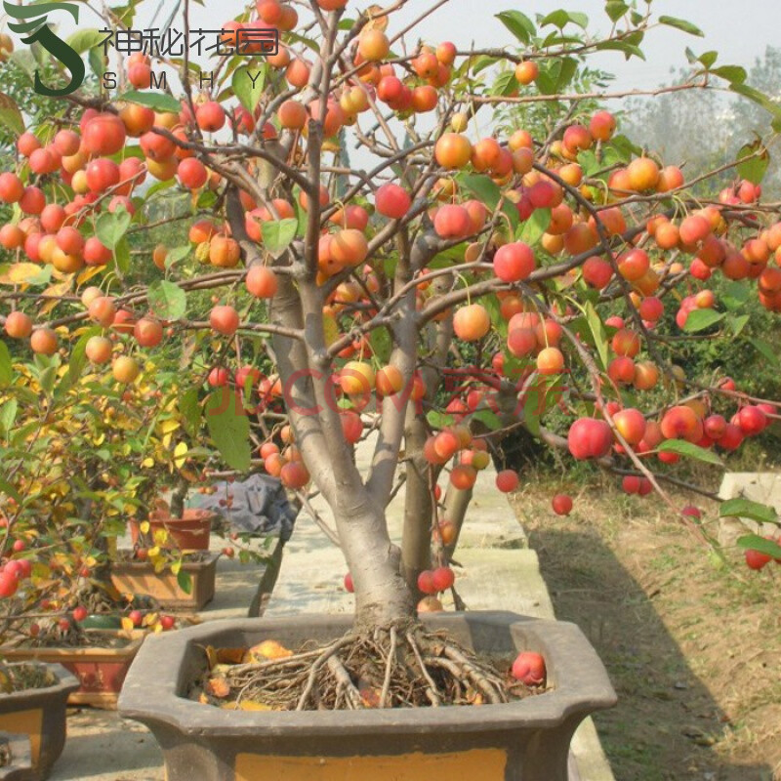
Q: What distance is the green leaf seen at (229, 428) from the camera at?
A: around 1460 mm
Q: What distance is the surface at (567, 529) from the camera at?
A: around 4448 mm
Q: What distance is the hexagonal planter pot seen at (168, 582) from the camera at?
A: around 3337 mm
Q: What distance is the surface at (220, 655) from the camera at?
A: around 1485 mm
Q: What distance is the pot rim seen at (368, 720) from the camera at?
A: around 1199 mm
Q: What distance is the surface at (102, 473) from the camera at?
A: around 2754 mm
